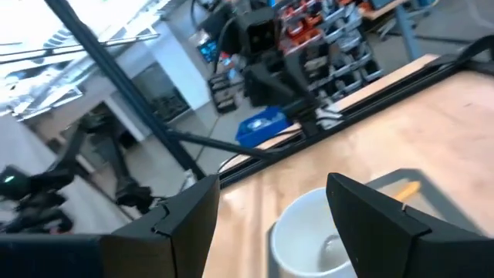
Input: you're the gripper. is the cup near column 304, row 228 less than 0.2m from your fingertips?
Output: no
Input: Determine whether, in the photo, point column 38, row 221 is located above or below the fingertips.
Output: below
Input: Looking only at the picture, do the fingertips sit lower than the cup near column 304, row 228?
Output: no
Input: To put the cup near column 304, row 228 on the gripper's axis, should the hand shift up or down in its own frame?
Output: down
